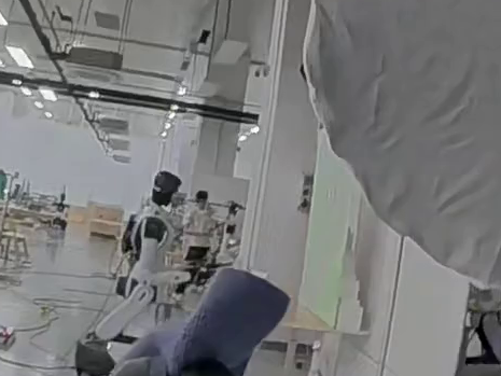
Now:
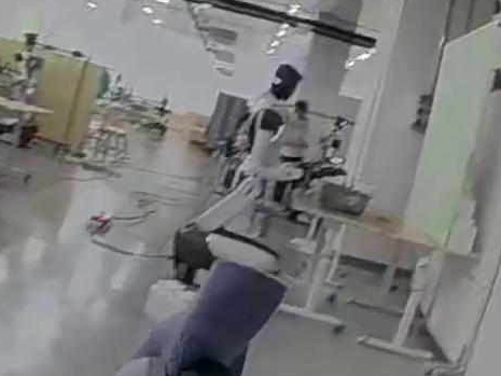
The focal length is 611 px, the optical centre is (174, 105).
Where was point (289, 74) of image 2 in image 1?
[167, 181]
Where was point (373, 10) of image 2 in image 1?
[255, 90]
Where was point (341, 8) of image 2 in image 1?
[224, 91]
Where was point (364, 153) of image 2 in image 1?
[255, 237]
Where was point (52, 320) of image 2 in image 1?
out of view
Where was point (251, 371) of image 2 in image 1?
out of view
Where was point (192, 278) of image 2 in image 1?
out of view
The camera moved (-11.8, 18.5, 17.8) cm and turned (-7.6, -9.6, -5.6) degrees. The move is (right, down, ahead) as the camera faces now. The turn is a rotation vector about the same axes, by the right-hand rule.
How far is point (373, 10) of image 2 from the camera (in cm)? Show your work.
Same point in image 1: (255, 90)
Lens distortion: too large to triangulate
Depth ≈ 720.3 cm
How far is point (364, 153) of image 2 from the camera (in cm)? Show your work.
Same point in image 1: (255, 237)
Lens distortion: too large to triangulate
Depth ≈ 554.4 cm
